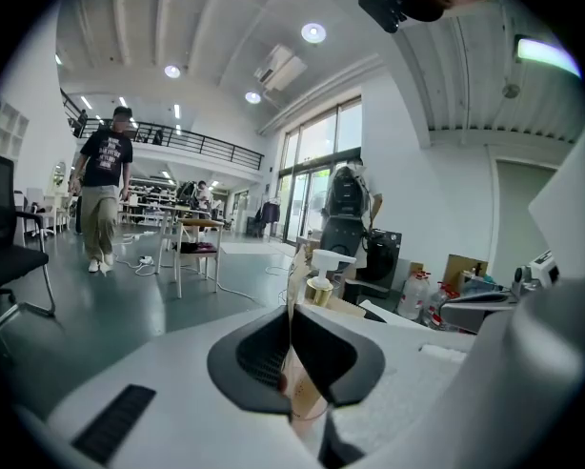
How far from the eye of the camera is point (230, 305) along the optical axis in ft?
3.627

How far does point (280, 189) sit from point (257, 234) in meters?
1.851

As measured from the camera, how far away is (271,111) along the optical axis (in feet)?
15.140

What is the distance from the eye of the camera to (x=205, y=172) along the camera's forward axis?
15.824 feet

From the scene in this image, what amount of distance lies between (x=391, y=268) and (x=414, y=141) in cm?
210.5

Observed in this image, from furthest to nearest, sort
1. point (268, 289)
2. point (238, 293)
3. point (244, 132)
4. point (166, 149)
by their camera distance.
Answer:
point (244, 132) > point (166, 149) > point (268, 289) > point (238, 293)

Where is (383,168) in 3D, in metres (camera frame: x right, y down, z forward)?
(1.595, -1.156, 2.150)

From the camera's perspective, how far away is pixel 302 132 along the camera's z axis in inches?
166.71

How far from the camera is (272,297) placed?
136.6 cm

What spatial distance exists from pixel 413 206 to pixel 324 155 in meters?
2.473

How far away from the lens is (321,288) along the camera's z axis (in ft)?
0.622

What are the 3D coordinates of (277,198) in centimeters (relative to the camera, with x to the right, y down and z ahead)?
(-48.0, -116.3, 458.7)

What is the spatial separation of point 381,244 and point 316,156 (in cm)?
319.3

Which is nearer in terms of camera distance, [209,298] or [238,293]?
[209,298]

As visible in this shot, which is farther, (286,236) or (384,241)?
(286,236)

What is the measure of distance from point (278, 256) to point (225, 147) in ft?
14.827

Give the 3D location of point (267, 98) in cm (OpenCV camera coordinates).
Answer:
(-82.4, -446.5, 363.5)

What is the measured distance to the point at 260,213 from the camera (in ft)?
15.941

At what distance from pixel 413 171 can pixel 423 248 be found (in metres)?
1.208

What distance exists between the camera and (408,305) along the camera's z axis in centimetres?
126.1

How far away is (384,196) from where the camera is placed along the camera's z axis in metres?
2.165

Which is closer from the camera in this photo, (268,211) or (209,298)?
(209,298)

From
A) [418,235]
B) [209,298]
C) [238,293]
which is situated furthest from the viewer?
[418,235]
